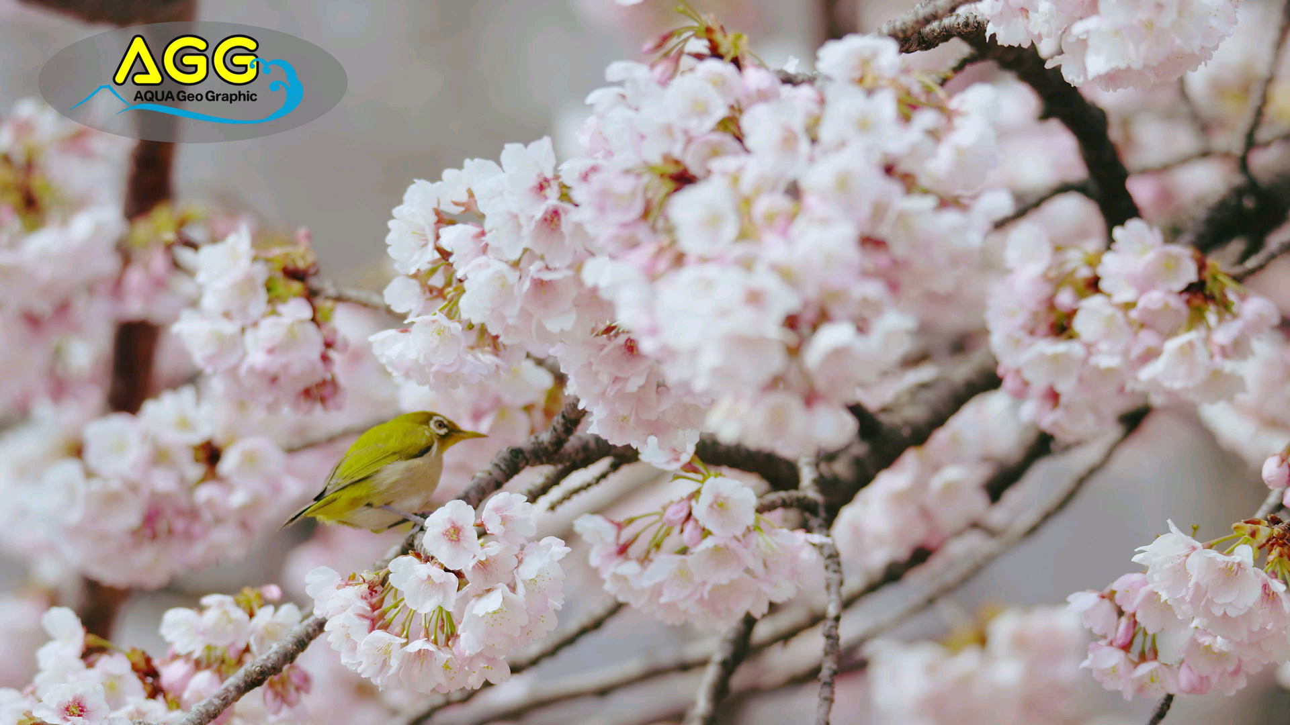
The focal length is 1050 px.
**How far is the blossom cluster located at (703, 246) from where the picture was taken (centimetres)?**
It's roughly 47.4 centimetres from the lens.

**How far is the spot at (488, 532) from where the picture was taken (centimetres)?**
It's roughly 64.8 centimetres from the lens.

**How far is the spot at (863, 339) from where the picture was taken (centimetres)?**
It's roughly 46.8 centimetres from the lens.

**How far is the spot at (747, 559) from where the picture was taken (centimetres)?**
It's roughly 68.8 centimetres from the lens.

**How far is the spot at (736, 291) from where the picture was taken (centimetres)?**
It's roughly 45.2 centimetres from the lens.

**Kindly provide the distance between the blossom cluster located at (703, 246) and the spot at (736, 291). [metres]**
Roughly 0.033 metres in a straight line.

